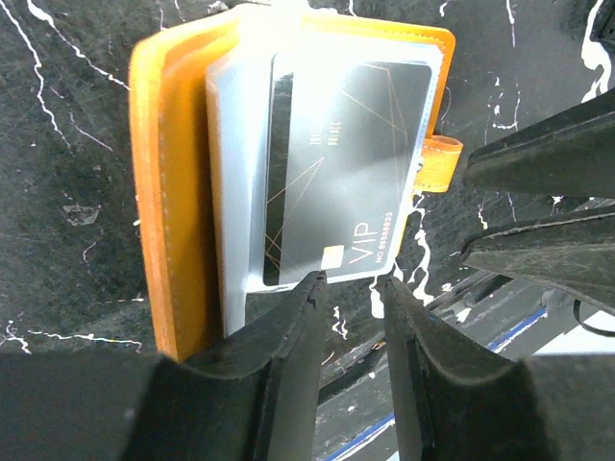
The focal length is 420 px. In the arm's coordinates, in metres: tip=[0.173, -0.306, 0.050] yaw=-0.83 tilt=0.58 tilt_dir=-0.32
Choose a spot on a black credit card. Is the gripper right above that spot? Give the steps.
Black credit card: pixel (348, 108)
Going straight down, the gripper lands at: (328, 254)
Gap right in the image ≈ 0.008 m
Gap up in the image ≈ 0.058 m
Image right, in the arm's axes = (cos(yaw), sin(yaw)) = (cos(-0.83), sin(-0.83)) = (0.675, -0.738)
Image up, in the arm's axes = (-sin(yaw), cos(yaw)) = (0.738, 0.675)
Move = gap right × image right + gap up × image up = 0.008 × (0.675, -0.738) + 0.058 × (0.738, 0.675) = (0.048, 0.033) m
Target = tip + move = (0.173, -0.306) + (0.048, 0.033) = (0.221, -0.273) m
Distance to move = √(0.048² + 0.033²) = 0.058 m
Lined up (within 0.02 m)? 0.058 ≥ 0.02, so no
